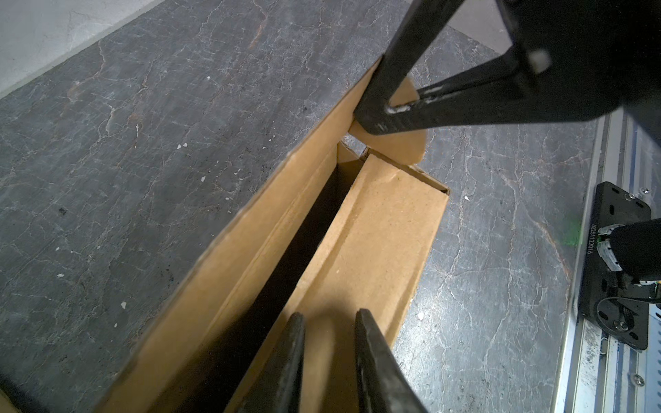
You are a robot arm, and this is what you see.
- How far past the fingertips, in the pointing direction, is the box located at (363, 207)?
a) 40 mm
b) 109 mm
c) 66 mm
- a
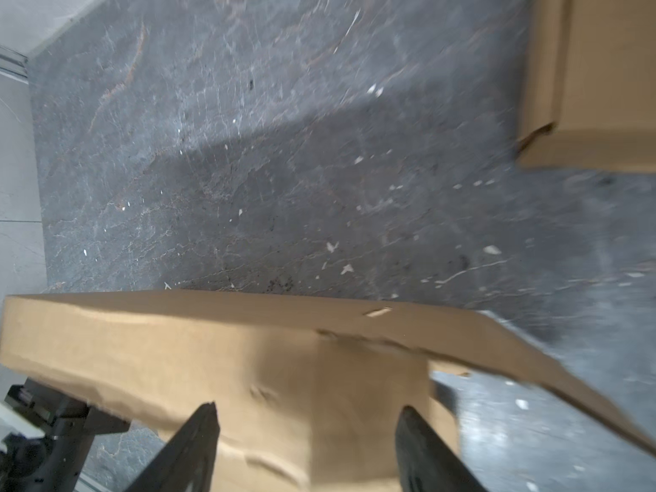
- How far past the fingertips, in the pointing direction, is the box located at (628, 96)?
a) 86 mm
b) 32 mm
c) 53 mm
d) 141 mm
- a
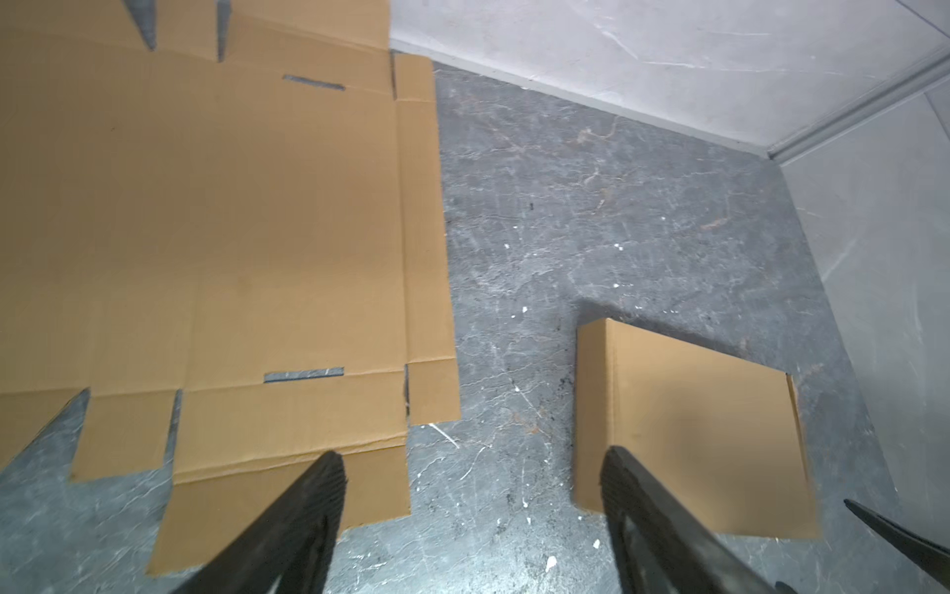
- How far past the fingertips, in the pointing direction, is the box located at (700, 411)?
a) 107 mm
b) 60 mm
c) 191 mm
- c
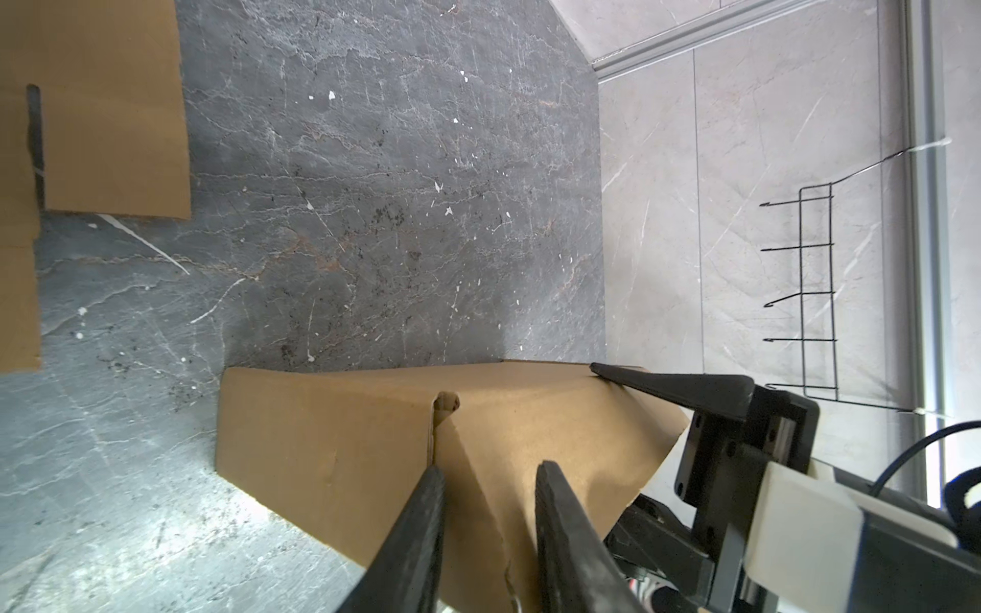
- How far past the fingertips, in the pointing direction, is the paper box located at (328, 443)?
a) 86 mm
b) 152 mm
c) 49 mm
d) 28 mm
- d
